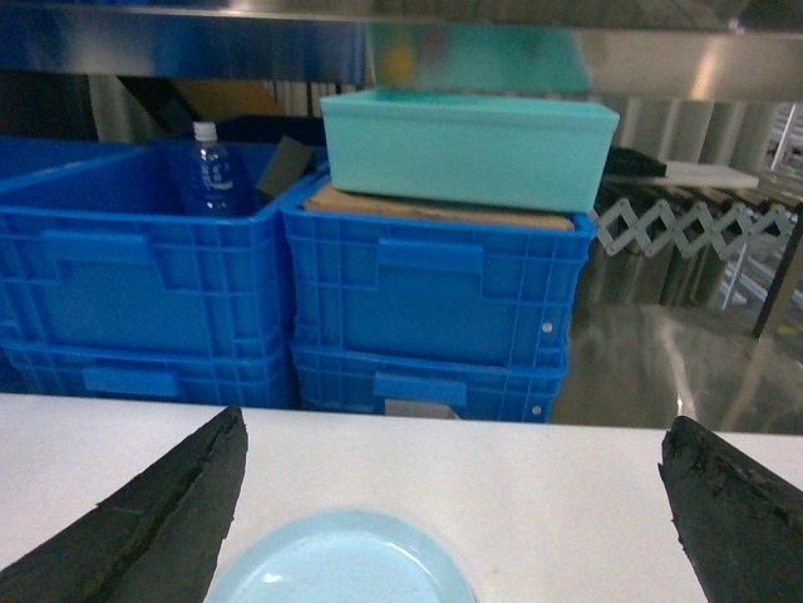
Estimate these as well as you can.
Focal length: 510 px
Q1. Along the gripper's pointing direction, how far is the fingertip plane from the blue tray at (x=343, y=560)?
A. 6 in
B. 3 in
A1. A. 6 in

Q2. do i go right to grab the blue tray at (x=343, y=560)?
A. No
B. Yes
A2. A. No

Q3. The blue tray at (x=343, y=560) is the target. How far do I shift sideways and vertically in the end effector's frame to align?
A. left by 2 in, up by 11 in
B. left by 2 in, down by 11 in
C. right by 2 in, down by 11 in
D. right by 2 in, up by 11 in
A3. B. left by 2 in, down by 11 in

